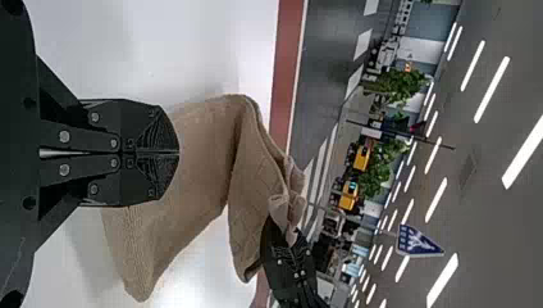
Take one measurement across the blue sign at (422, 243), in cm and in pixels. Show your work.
Actual size ≈ 45.5 cm
Edges: (398, 238), (440, 248)
Apparent size = sqrt((440 - 398)^2 + (248 - 238)^2) = 43 px
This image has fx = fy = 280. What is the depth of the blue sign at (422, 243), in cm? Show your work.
Distance = focal length * actual size / apparent size = 280 * 45.5 / 43 = 296.3 cm
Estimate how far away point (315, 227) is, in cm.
822.9
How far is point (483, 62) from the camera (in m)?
6.335
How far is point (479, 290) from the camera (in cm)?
350.8
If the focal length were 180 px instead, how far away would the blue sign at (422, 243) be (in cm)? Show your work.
Distance = focal length * actual size / apparent size = 180 * 45.5 / 43 = 190.5 cm
